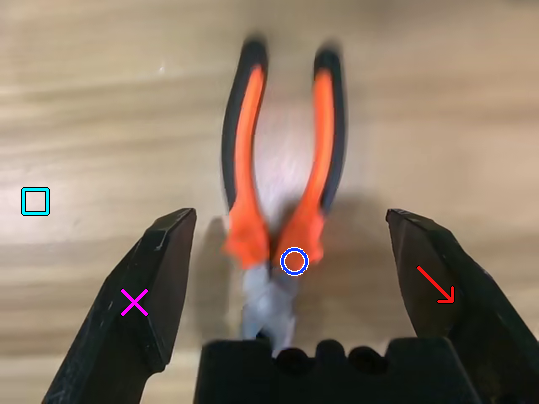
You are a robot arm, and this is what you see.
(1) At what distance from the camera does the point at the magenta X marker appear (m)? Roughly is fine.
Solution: 0.08 meters
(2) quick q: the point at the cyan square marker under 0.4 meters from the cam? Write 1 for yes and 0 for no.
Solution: 1
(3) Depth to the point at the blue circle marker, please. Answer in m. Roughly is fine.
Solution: 0.14 meters
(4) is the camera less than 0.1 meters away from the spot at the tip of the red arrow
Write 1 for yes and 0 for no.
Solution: 1
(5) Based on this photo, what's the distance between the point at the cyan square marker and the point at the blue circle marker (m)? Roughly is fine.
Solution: 0.14 meters
